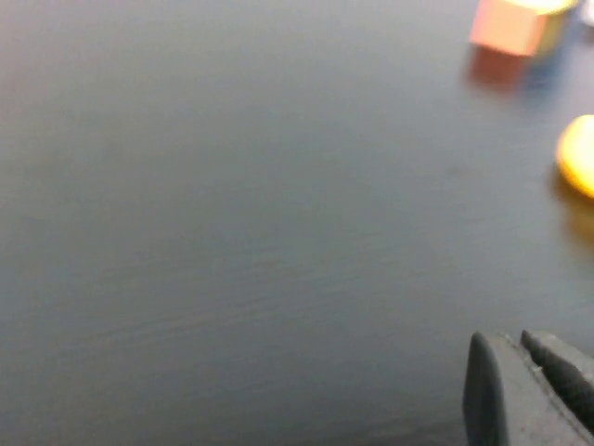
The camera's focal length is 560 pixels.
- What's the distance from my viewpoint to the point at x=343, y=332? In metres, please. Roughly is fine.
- 0.22 m
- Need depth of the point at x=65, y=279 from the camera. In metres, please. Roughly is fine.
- 0.23 m
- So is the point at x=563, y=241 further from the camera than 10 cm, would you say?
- yep
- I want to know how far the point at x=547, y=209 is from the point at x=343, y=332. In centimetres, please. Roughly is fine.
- 13 cm
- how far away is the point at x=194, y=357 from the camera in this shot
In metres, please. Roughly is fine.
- 0.21 m
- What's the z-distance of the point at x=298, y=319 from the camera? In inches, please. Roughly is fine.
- 9 in
